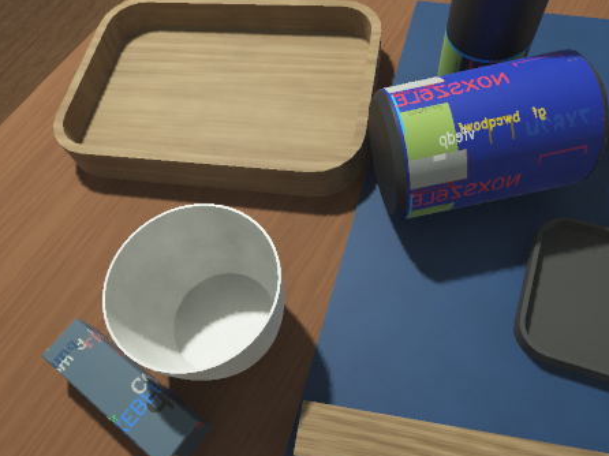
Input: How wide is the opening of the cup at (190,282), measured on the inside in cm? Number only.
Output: 8.4
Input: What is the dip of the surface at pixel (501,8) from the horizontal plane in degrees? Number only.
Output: 90
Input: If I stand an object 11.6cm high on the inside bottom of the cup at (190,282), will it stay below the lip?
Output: no
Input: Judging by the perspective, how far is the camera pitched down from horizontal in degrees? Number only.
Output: 60
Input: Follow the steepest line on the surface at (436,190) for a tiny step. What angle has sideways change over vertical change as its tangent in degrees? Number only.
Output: 17
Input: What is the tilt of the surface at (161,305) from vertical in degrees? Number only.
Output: 17
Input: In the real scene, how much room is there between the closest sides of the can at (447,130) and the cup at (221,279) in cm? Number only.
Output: 7.2
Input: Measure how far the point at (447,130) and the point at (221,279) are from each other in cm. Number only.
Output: 15.3
